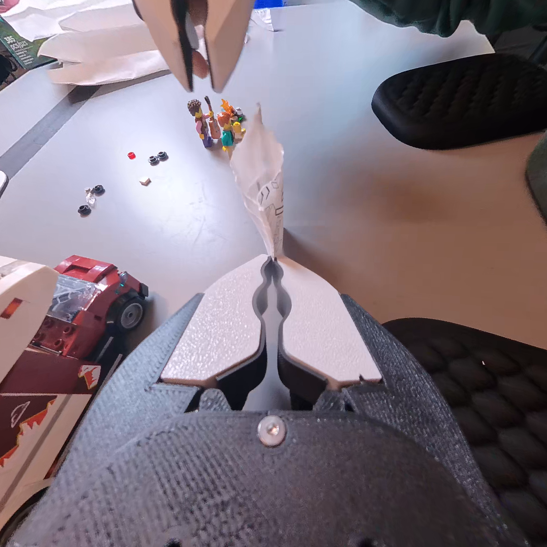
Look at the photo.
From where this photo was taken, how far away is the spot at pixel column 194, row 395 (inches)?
2.4 inches
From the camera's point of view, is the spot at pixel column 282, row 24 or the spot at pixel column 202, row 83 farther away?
the spot at pixel column 282, row 24
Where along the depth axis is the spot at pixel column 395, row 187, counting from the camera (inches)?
8.2 inches
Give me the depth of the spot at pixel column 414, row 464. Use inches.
1.8 inches
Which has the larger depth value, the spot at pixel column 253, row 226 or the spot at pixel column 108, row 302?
the spot at pixel column 253, row 226
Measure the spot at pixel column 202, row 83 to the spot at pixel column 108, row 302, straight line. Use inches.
14.1 inches
